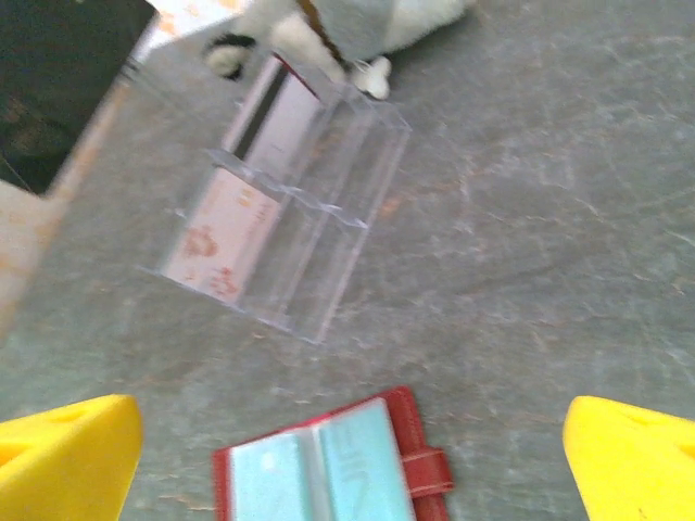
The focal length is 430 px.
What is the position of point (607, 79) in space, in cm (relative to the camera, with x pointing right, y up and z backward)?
(17.9, 12.4, -29.4)

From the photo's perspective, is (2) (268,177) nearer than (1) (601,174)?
No

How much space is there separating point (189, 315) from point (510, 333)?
0.288 m

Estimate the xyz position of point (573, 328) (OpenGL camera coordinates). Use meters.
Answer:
(0.126, -0.041, -0.240)

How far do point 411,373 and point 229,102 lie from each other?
1.361 feet

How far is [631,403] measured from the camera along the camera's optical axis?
0.213m

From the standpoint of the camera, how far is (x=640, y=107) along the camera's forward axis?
27.4 centimetres

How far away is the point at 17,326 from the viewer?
1.815 ft

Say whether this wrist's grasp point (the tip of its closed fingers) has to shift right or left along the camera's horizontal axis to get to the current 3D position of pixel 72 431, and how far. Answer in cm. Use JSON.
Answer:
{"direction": "left", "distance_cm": 4.9}

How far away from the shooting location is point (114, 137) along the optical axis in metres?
0.654

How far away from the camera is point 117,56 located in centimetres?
16.1

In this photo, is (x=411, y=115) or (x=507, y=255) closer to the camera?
(x=507, y=255)

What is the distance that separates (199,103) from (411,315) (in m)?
0.442

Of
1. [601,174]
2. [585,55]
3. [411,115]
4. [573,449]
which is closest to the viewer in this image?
[573,449]

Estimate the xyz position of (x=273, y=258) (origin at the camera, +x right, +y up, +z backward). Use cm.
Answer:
(-7.0, -0.2, -37.7)

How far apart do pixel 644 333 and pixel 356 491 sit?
0.598 feet

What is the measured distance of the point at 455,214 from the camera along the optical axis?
30.8 cm

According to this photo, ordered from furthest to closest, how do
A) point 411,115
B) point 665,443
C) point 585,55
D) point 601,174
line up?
point 411,115
point 585,55
point 601,174
point 665,443

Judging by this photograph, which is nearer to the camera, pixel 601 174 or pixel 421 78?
pixel 601 174

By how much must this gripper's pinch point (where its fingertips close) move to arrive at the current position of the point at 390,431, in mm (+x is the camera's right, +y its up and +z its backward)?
(22, -67, -155)

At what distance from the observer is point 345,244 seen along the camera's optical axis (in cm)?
34.4

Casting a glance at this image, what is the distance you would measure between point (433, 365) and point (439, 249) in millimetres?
82

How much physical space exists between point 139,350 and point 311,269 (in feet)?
0.666

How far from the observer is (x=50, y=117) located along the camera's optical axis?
0.153 meters

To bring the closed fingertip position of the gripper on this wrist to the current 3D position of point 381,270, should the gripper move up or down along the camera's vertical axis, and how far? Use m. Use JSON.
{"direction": "up", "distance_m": 0.025}

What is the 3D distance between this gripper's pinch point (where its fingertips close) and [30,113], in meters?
0.154

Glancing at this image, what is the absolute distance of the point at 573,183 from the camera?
274 mm
